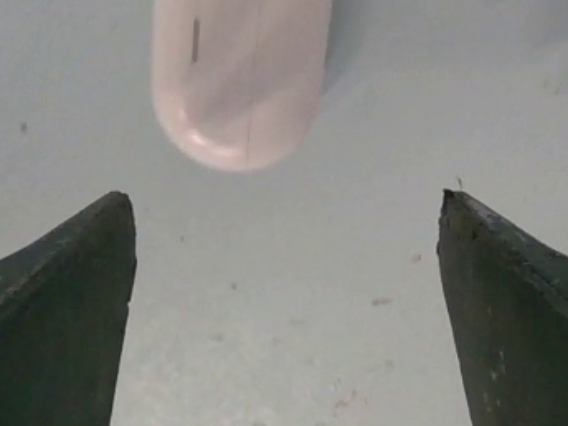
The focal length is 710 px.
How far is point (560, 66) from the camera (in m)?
0.17
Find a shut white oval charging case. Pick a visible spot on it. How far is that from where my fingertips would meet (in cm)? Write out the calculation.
Where the fingertips would meet: pixel (285, 207), depth: about 14.9 cm
Shut white oval charging case: pixel (243, 20), depth: about 16.9 cm
Ahead = object depth - fingertip depth = 16.9 - 14.9 = 2.0 cm
Right of the fingertips: about -1.0 cm
Down from the fingertips: about -4.2 cm
Total distance = sqrt(ahead^2 + right^2 + down^2) = sqrt(2.0^2 + (-1.0)^2 + (-4.2)^2) = 4.8 cm
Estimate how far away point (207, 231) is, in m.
0.20
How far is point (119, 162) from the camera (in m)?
0.20
